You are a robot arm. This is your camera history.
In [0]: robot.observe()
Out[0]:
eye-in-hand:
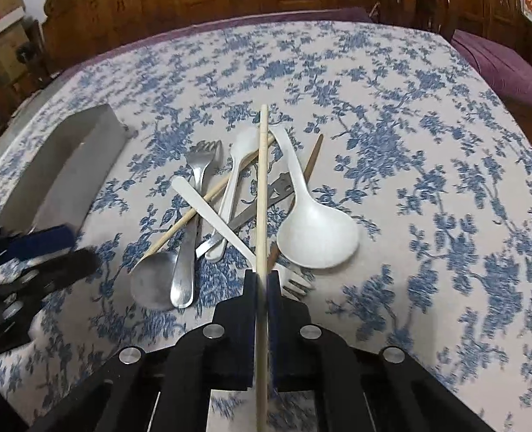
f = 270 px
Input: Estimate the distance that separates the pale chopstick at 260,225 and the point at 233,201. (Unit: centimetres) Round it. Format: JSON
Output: {"result_cm": 8}
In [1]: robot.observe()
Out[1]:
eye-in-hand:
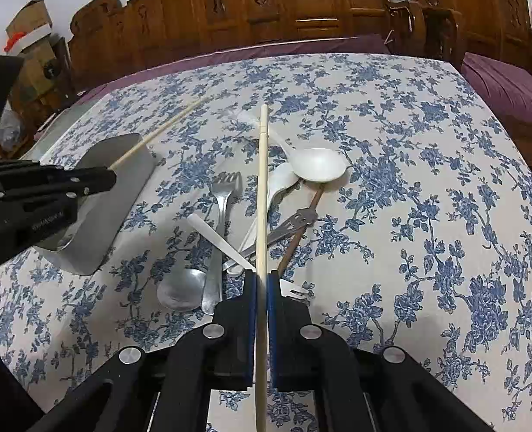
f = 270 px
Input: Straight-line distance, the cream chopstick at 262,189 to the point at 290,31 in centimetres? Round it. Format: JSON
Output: {"result_cm": 123}
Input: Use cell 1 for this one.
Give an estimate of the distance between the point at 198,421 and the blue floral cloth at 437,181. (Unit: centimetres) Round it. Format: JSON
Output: {"result_cm": 31}
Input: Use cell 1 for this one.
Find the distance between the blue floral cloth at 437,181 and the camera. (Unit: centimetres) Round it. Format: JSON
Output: {"result_cm": 25}
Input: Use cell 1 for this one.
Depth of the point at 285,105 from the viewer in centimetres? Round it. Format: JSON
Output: {"result_cm": 41}
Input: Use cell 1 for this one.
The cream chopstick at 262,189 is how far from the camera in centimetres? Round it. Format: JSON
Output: {"result_cm": 15}
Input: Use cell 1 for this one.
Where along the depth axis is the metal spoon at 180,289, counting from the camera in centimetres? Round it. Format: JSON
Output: {"result_cm": 23}
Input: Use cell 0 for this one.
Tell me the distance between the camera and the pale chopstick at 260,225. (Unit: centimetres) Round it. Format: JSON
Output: {"result_cm": 14}
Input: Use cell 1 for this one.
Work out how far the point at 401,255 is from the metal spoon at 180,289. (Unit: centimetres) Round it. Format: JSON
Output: {"result_cm": 20}
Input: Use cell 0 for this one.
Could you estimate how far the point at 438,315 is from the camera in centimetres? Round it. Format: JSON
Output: {"result_cm": 15}
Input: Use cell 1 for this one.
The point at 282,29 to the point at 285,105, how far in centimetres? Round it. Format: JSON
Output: {"result_cm": 94}
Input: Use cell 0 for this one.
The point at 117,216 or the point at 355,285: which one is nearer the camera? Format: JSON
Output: {"result": "point at 355,285"}
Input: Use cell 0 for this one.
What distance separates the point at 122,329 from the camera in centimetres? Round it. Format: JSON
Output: {"result_cm": 17}
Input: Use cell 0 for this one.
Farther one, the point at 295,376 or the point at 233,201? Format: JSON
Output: {"result": "point at 233,201"}
